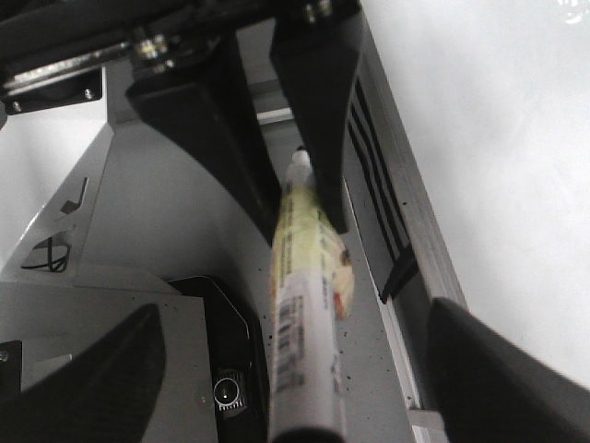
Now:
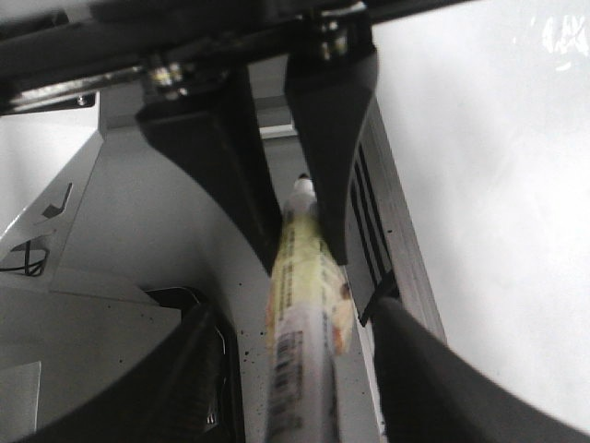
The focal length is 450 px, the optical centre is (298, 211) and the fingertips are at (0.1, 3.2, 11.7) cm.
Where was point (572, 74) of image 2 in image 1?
[583, 26]
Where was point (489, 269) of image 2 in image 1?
[507, 234]
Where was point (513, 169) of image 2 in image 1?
[528, 130]
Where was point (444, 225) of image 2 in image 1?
[460, 194]
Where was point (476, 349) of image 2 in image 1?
[498, 315]
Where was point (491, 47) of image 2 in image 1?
[499, 4]
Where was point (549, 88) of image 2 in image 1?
[561, 42]
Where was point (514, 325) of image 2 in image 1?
[537, 288]
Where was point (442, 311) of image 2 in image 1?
[461, 279]
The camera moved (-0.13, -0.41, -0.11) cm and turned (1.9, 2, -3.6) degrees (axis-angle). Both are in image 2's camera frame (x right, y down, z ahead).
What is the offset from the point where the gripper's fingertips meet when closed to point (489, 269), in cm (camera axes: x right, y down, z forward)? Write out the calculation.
In image 1: (507, 234)
Lens distortion: small
Corrected for the turn = (507, 234) rotated by (-1.9, -2, 3.6) degrees = (486, 261)
Shift in y = 261 - 269 = -8 px, too small to triangulate
Estimated depth ≈ 24.1 cm
Right of the camera ≈ 10.1 cm
Down from the camera ≈ 3.0 cm
Offset = (right, down, depth) - fingertips = (10.1, 3.0, 24.1) - (0.1, 3.2, 11.7) = (10.0, -0.2, 12.4) cm
Between the fingers? no
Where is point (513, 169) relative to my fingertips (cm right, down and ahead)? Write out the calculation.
In image 1: (528, 130)
Lens distortion: small
Corrected for the turn = (528, 130) rotated by (-1.9, -2, 3.6) degrees = (512, 160)
Shift in y = 160 - 169 = -9 px, too small to triangulate
Estimated depth ≈ 24.0 cm
Right of the camera = (x - centre x) × depth / focal length = (513 - 298) × 24.0 / 450 = 11.5 cm
Down from the camera = (y - centre y) × depth / focal length = (169 - 211) × 24.0 / 450 = -2.2 cm
Offset = (right, down, depth) - fingertips = (11.5, -2.2, 24.0) - (0.1, 3.2, 11.7) = (11.4, -5.4, 12.3) cm
Between the fingers? no
